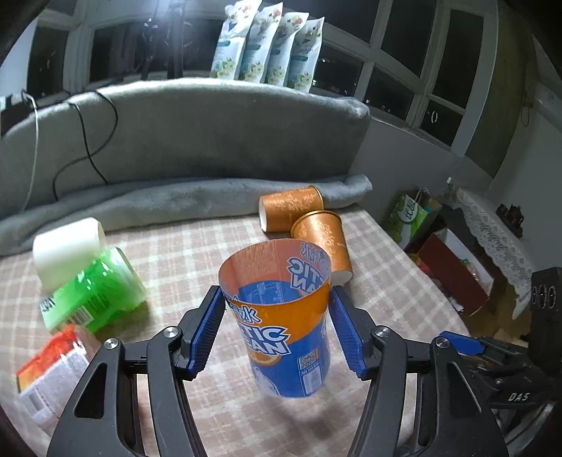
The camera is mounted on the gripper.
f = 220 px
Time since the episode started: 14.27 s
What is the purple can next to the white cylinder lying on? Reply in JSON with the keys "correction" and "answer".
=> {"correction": "The can next to the white cylinder is green, not purple.", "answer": "a checkered cloth"}
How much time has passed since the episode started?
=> 14.27 s
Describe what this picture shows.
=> Two black gripper fingers are on either side of an orange and blue cup above a checkered cloth, with other cups, a green can and a grey padded surface around it and windows behind.
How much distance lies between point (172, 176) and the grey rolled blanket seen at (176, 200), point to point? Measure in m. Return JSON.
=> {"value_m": 0.051}
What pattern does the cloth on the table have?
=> A checkered plaid pattern
